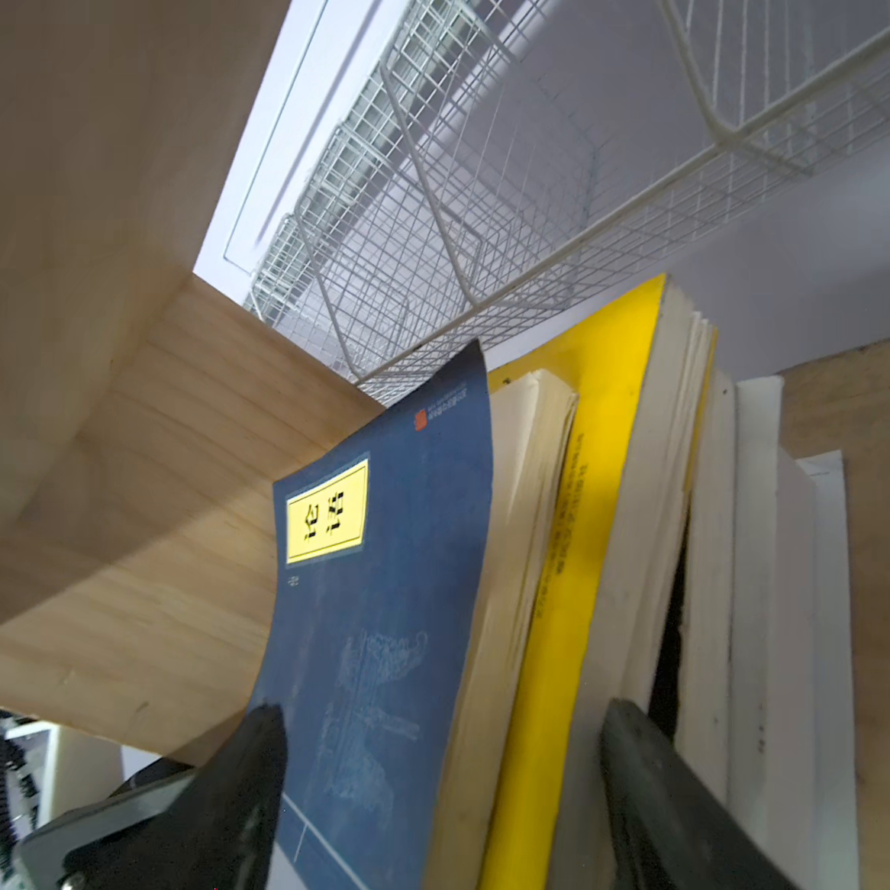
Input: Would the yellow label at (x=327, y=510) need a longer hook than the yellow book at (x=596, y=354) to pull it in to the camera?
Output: yes
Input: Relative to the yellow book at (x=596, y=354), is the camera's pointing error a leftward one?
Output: yes
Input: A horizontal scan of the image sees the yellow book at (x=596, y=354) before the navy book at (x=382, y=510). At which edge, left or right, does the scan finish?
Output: left
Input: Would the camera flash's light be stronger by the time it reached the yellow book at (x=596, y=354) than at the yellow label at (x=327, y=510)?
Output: yes
